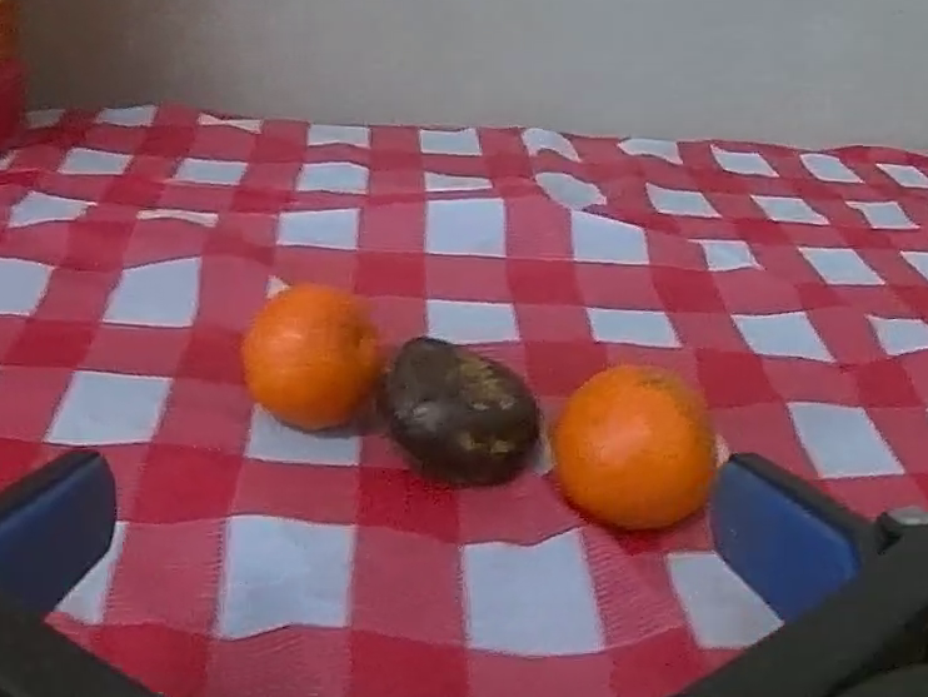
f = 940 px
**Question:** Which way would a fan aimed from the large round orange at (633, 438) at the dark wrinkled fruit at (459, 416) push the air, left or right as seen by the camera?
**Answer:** left

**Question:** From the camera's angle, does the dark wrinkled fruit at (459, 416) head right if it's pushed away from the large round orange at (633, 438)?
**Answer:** no

